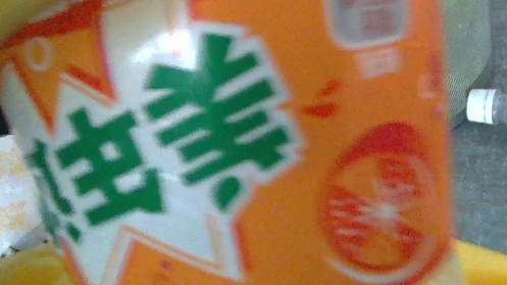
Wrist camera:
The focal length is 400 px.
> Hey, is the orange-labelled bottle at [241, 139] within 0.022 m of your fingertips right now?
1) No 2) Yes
1
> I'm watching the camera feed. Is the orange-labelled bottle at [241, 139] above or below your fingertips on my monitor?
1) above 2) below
1
